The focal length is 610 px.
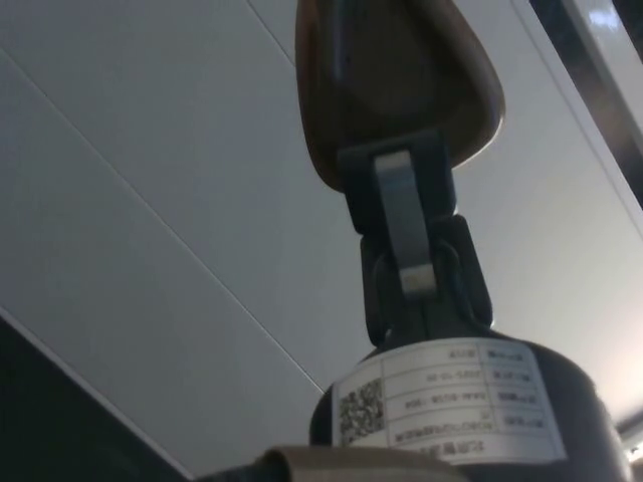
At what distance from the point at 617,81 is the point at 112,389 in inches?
56.80

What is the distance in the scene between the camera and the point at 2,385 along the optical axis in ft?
4.50

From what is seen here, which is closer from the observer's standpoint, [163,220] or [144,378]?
[163,220]

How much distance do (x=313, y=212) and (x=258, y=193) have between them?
0.12 meters

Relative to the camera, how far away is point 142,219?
1.23 m

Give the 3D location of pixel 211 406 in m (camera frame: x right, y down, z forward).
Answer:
(-0.266, 0.367, 1.458)

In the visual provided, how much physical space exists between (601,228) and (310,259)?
62.5cm

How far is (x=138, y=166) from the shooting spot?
1.18 m

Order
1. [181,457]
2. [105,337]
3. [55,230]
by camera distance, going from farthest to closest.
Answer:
[181,457]
[105,337]
[55,230]

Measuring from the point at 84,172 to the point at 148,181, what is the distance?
0.386 feet

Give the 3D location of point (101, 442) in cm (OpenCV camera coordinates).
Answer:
(-52.2, 45.0, 145.4)

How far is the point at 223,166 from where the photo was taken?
3.919 ft

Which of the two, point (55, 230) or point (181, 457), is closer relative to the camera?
point (55, 230)

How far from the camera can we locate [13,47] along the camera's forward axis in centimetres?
107.2

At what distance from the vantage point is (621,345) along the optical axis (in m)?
1.47

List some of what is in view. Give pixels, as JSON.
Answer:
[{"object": "brown cup", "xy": [397, 80]}]

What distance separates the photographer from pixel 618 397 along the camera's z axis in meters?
1.54

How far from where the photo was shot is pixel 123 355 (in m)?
1.38
